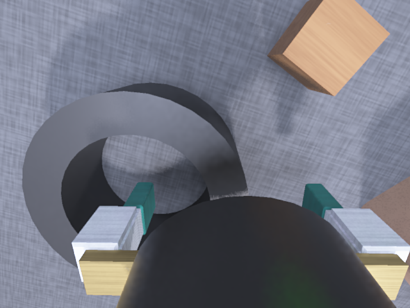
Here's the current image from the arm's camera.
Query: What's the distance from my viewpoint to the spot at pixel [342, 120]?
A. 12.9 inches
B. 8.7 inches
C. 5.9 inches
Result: C. 5.9 inches
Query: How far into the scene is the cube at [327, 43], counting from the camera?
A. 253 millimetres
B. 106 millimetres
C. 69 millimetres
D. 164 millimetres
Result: B. 106 millimetres
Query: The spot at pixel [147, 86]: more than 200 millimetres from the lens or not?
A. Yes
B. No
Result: B. No
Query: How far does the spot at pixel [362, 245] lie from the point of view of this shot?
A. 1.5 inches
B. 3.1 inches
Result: B. 3.1 inches
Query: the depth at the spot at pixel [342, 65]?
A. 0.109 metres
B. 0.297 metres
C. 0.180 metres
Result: A. 0.109 metres
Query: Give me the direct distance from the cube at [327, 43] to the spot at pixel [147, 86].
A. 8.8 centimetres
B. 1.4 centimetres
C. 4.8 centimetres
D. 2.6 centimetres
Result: A. 8.8 centimetres
